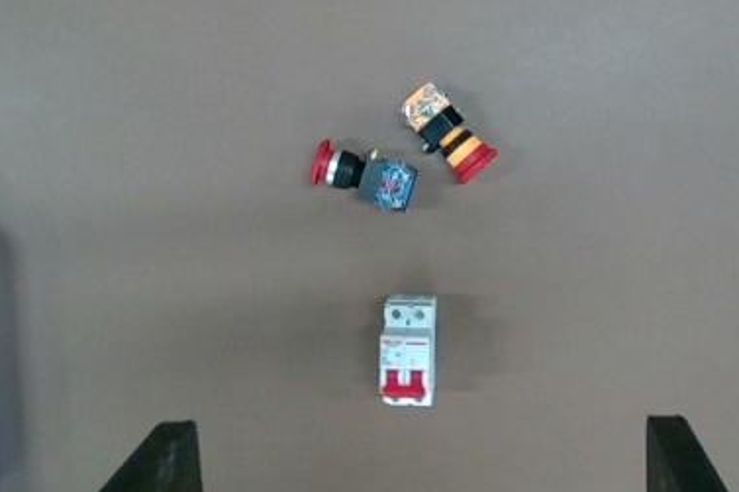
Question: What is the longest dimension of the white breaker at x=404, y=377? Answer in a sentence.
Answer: It's 7.9 centimetres long.

